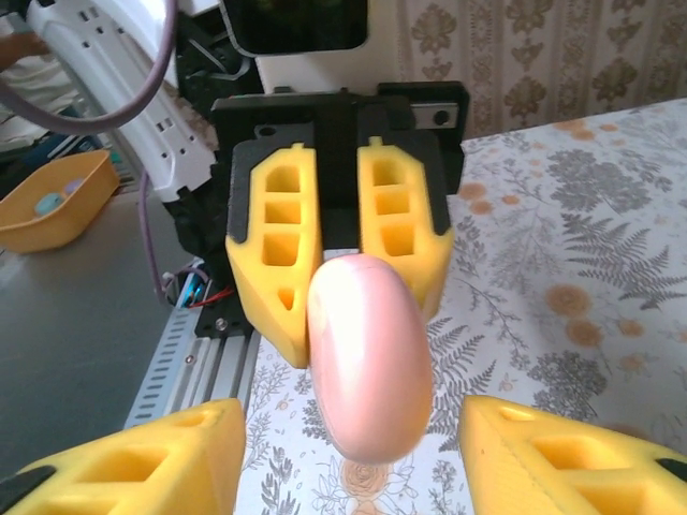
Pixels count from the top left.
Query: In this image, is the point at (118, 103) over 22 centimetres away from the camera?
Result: Yes.
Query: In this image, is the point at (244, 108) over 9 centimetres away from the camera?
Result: Yes.
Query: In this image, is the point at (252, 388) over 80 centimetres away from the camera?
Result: No.
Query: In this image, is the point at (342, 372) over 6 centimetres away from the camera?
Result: Yes.
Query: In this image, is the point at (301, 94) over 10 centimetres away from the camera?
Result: Yes.
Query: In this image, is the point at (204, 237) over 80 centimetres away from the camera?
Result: No.
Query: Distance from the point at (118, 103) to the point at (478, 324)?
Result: 39.2 centimetres.
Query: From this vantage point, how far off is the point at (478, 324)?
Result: 41.4 centimetres.
